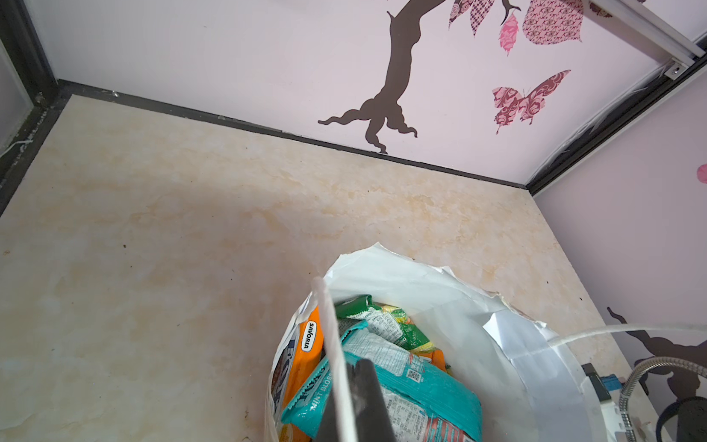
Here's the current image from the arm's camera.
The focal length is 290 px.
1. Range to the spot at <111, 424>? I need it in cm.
Its depth is about 28.9 cm.
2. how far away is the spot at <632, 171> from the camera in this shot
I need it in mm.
About 719 mm from the camera.
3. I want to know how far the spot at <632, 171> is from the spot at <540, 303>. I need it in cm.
~41.4 cm
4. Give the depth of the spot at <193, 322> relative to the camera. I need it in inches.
Roughly 14.2 in from the viewpoint.
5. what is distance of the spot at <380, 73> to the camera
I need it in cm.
I'd estimate 57.5 cm.
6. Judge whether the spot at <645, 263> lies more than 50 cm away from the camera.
Yes
